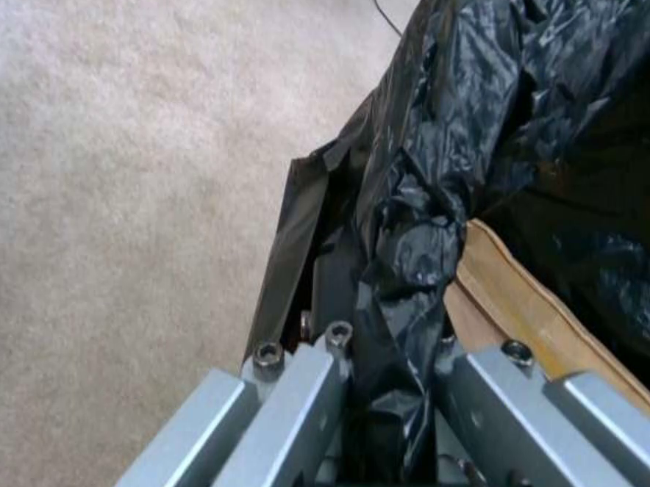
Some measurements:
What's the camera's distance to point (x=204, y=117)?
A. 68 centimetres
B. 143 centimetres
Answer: A
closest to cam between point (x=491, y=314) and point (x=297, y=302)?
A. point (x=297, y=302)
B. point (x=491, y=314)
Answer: A
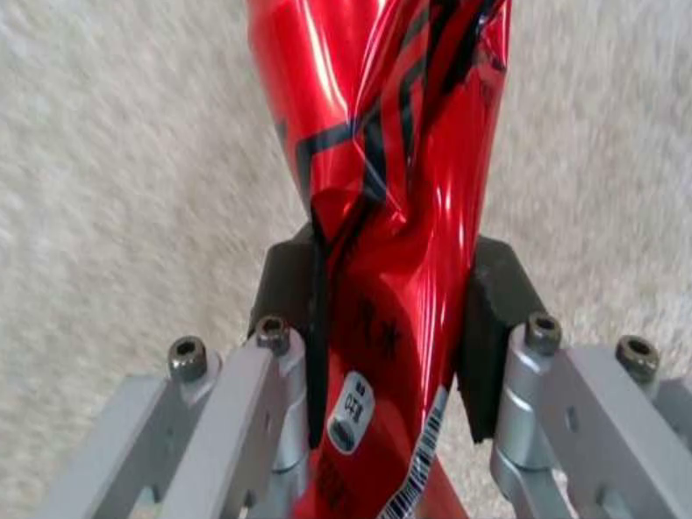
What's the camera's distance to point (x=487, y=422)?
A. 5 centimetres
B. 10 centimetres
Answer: B
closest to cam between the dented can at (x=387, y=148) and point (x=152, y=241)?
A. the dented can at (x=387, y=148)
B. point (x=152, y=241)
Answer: A
